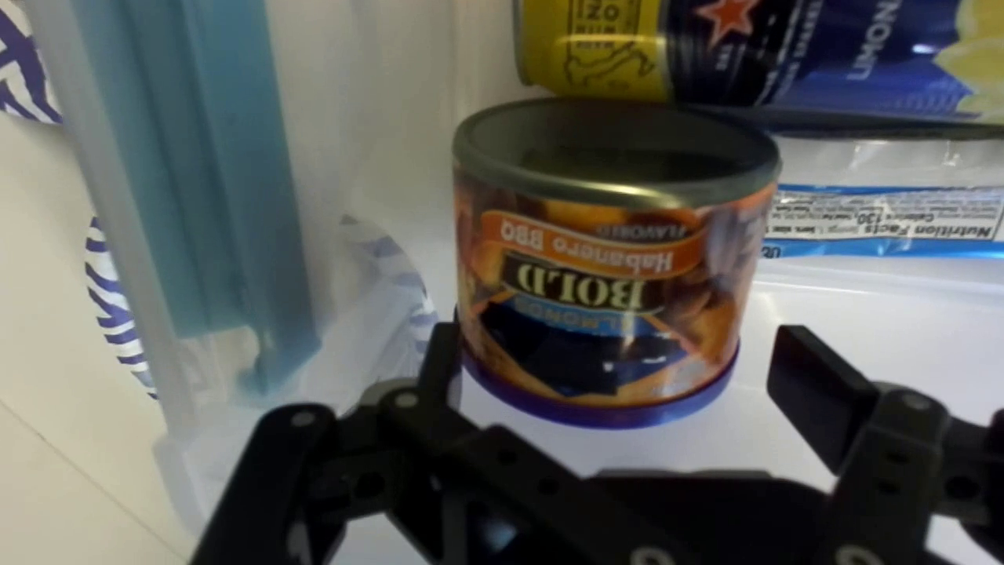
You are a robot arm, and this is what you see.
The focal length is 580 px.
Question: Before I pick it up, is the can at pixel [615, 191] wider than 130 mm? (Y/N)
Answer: N

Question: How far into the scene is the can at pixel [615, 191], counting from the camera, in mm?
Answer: roughly 111 mm

